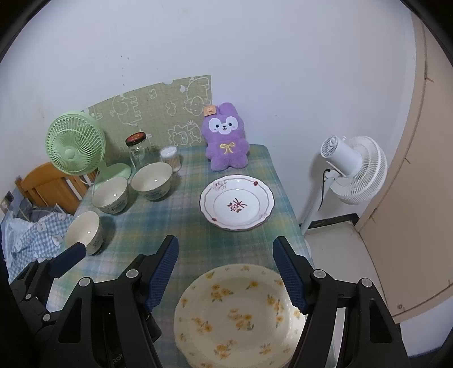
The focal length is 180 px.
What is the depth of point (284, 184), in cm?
82.6
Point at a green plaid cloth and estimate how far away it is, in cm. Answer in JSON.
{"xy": [131, 233], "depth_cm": 39.5}
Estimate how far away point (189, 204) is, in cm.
45.2
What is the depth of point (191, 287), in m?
0.260
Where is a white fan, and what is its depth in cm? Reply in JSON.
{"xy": [357, 160], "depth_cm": 49.2}
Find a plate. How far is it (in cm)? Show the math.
Pixel: (235, 202)
Endpoints: (200, 202), (274, 202)
Apparent span = 274 - 200 = 74 px
True span: about 17.4 cm
Distance from the camera = focal length * true span / apparent span = 180 * 17.4 / 74 = 42.3 cm
